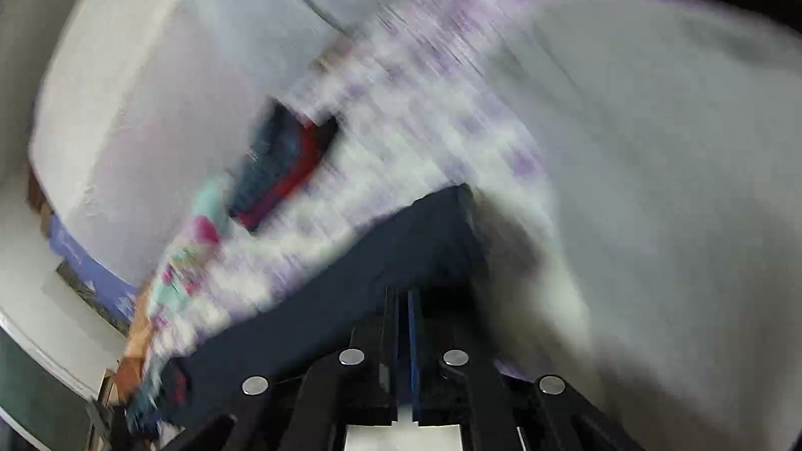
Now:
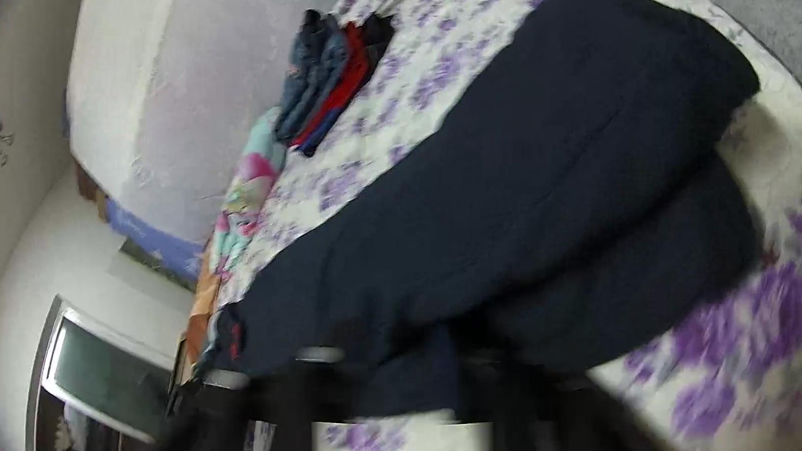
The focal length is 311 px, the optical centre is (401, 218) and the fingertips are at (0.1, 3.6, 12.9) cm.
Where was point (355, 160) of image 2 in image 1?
[294, 251]
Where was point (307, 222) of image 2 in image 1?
[248, 293]
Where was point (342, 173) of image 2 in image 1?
[283, 262]
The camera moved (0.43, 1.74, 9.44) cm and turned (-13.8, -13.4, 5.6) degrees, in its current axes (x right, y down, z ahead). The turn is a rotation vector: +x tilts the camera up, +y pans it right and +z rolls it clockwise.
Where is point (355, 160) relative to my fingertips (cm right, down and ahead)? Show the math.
Same point in image 1: (294, 251)
Lens distortion: too large to triangulate
Estimated depth ≈ 31.3 cm
Right of the camera ≈ -4.7 cm
Down from the camera ≈ -6.0 cm
From the fingertips = (right, down, depth) - fingertips = (-4.7, -6.0, 31.3) - (0.1, 3.6, 12.9) = (-4.8, -9.6, 18.4) cm
Is that point where the fingertips would close? no
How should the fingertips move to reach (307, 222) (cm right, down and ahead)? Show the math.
Same point in image 1: (248, 293)
Lens distortion: too large to triangulate
Estimated depth ≈ 35.1 cm
Right of the camera ≈ -10.9 cm
Down from the camera ≈ 0.4 cm
From the fingertips = (right, down, depth) - fingertips = (-10.9, 0.4, 35.1) - (0.1, 3.6, 12.9) = (-11.0, -3.2, 22.2) cm
Is that point where the fingertips would close? no
